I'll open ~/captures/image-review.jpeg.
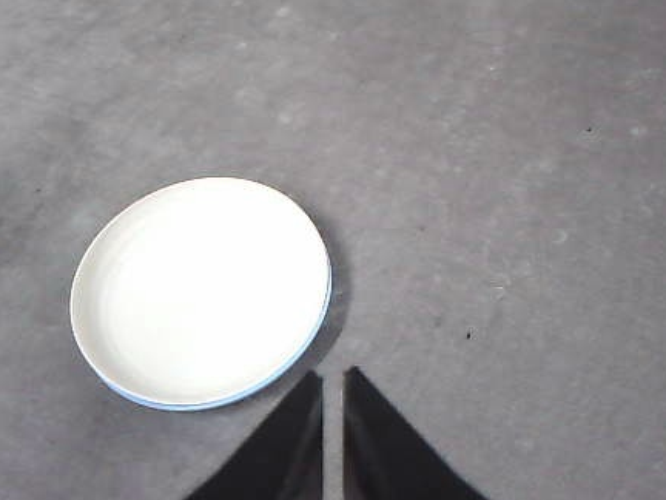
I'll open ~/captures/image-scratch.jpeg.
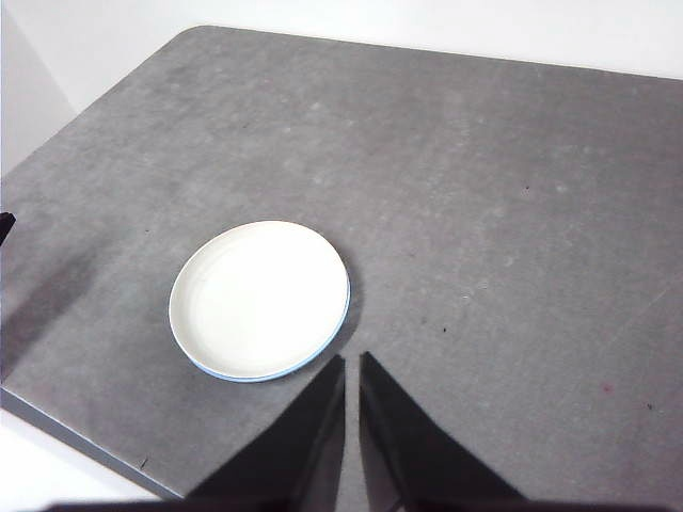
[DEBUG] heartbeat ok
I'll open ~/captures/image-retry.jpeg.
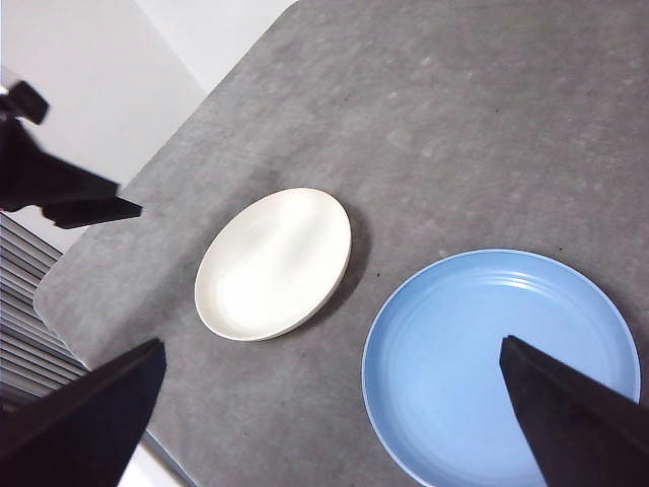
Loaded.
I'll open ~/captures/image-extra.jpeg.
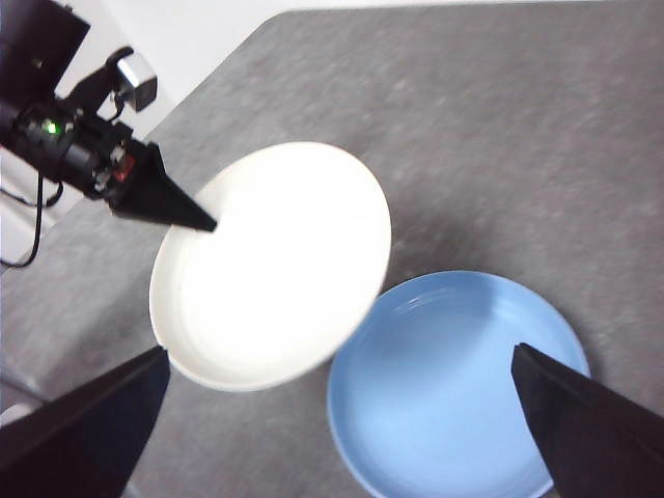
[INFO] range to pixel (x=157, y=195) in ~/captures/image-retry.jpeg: 28.9 inches
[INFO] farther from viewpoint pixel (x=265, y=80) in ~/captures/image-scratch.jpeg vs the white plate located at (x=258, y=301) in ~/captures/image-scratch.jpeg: pixel (x=265, y=80) in ~/captures/image-scratch.jpeg
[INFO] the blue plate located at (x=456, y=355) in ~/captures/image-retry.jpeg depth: 14.8 inches
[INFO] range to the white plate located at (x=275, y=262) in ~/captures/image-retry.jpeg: 20.8 inches
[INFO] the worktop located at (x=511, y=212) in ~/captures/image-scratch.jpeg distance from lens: 23.5 inches
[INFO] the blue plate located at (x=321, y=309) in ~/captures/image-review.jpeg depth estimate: 20.8 inches
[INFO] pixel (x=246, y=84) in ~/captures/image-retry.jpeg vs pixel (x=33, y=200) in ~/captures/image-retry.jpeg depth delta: 18.8 inches
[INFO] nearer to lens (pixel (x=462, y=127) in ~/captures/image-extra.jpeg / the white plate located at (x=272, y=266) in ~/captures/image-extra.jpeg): the white plate located at (x=272, y=266) in ~/captures/image-extra.jpeg
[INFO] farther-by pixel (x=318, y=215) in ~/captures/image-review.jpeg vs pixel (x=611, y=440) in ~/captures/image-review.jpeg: 5.8 inches
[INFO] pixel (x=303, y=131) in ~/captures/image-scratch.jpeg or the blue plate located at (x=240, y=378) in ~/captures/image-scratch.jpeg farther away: pixel (x=303, y=131) in ~/captures/image-scratch.jpeg
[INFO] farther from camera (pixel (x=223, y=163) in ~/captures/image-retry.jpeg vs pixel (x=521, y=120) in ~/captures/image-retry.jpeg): pixel (x=223, y=163) in ~/captures/image-retry.jpeg
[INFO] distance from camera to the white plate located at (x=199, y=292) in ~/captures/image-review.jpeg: 21.9 inches
